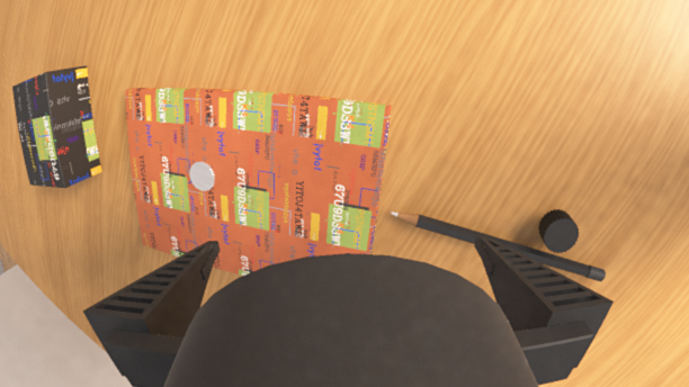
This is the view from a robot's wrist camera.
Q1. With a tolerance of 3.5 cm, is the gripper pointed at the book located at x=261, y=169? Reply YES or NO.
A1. NO.

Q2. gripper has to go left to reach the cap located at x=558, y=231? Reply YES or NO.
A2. NO.

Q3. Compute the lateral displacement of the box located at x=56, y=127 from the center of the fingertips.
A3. Left: 22.4 cm.

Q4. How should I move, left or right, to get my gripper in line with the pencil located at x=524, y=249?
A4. Right.

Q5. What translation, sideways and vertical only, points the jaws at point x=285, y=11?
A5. Left: 3.4 cm; up: 8.5 cm.

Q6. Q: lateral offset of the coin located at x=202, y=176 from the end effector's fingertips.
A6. Left: 9.5 cm.

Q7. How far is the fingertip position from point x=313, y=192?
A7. Approx. 9.0 cm.

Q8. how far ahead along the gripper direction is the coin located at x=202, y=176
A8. Approx. 10.3 cm.

